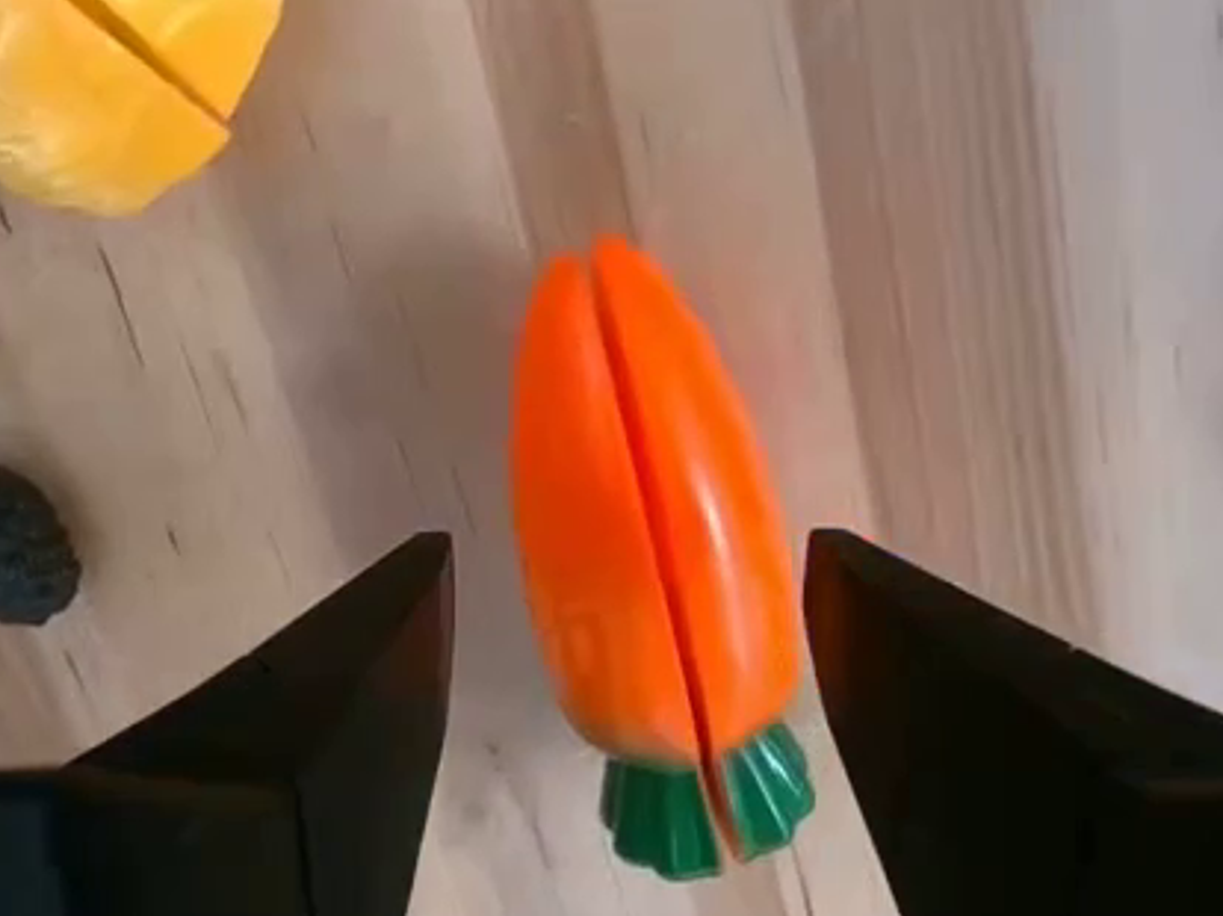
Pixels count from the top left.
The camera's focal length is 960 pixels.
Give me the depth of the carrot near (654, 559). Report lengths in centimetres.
12.2 centimetres.
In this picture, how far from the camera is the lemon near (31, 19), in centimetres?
9.5 centimetres.
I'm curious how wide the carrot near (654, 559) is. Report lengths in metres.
0.036 metres.
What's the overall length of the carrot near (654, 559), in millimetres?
90 millimetres.
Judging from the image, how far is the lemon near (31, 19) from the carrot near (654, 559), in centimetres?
9.1 centimetres.
